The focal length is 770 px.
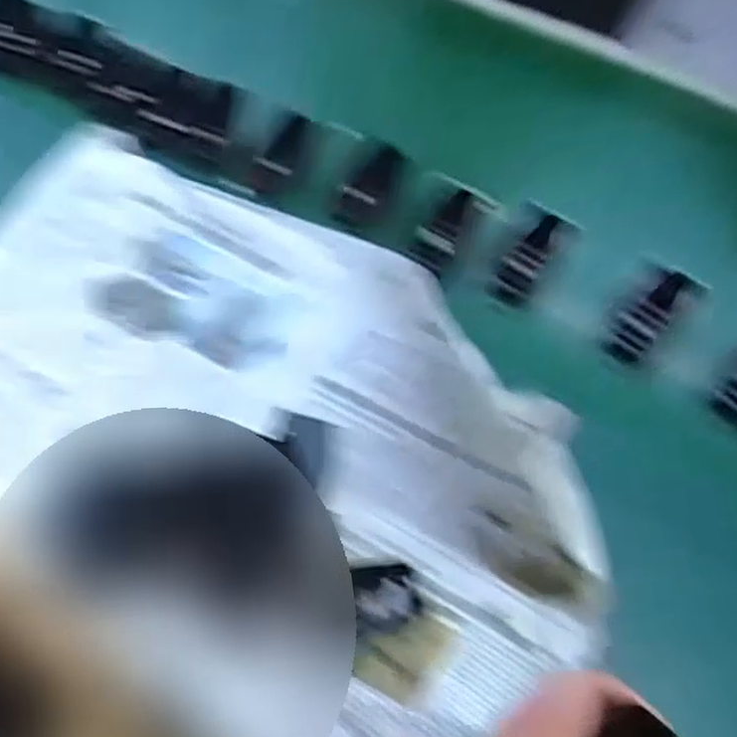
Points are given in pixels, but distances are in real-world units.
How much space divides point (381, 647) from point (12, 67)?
633 millimetres

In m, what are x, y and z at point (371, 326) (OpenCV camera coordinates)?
(0.000, -0.028, 0.566)

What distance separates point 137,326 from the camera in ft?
1.973

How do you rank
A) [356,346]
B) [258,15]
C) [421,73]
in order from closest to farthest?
[356,346]
[421,73]
[258,15]

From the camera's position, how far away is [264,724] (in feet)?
1.394

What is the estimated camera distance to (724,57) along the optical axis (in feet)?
3.177

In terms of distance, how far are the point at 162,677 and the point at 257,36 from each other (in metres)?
1.286

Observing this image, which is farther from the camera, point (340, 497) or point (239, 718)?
point (340, 497)

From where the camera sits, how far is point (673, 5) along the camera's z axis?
1073 mm

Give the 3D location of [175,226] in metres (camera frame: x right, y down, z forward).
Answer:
(-0.157, -0.113, 0.629)

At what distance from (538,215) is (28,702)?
526 mm

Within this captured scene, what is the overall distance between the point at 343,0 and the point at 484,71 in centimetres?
28.9

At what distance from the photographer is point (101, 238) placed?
62.1 centimetres

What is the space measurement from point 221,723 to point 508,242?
1.470ft

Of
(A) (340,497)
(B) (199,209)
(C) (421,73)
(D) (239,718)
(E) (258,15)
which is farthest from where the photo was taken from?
(E) (258,15)

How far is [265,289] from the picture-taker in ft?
1.979

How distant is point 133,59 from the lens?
0.731 metres

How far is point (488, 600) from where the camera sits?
1.600 feet

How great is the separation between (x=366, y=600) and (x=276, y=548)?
77 millimetres

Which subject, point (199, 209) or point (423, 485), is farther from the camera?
point (199, 209)

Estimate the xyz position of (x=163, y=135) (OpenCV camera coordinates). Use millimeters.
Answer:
(-177, -196, 673)

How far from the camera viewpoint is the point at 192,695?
43.6 cm

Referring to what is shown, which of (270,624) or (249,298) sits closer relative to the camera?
(270,624)
